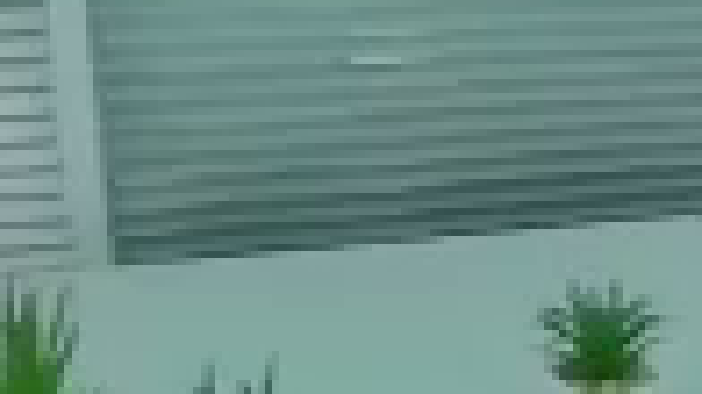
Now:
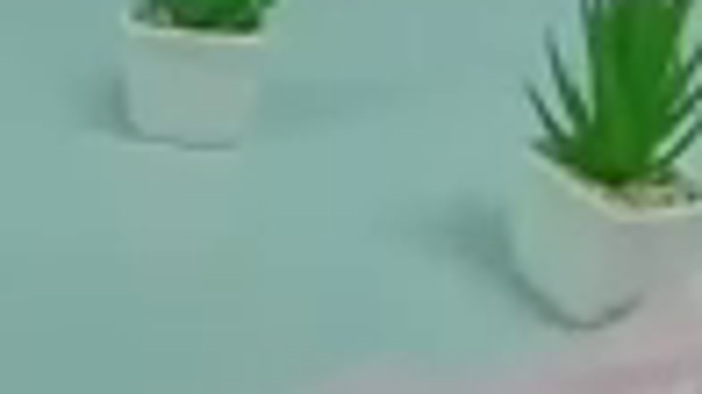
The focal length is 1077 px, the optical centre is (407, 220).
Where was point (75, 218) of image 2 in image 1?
out of view
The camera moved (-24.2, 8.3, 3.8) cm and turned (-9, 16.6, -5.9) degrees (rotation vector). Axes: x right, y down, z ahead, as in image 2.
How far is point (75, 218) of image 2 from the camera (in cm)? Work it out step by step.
Match in image 1: out of view, so can't triangulate
Depth by eye ~ 33.3 cm
